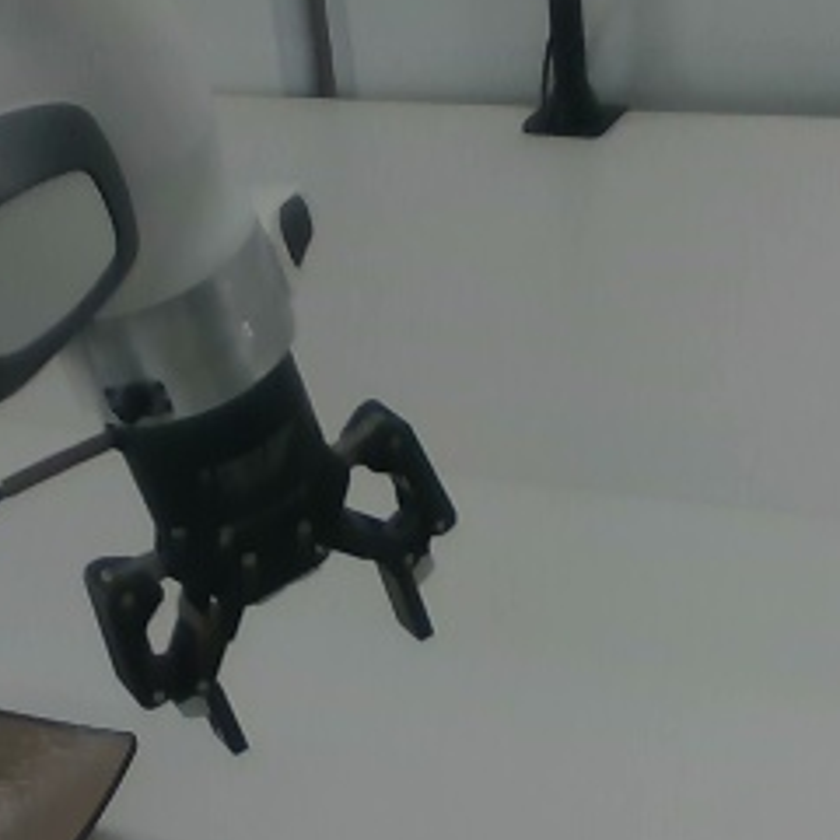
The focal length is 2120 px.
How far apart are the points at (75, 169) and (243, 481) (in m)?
0.158
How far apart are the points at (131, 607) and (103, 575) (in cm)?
1.8
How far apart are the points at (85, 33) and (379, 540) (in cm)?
25.7
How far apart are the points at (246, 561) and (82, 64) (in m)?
0.219
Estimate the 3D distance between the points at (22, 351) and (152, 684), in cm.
20.3
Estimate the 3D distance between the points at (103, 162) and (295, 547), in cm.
20.8
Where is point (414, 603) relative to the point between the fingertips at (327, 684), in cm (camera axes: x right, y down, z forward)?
3.6, -3.4, -1.1
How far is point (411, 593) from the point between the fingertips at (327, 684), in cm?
5.3
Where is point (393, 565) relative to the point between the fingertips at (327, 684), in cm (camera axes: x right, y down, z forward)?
2.7, -5.0, -2.6
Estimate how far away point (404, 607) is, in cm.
89.0
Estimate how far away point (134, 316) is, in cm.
73.4
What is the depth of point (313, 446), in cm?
80.4
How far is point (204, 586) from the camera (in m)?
0.830
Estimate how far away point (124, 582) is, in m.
0.814
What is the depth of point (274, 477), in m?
0.791
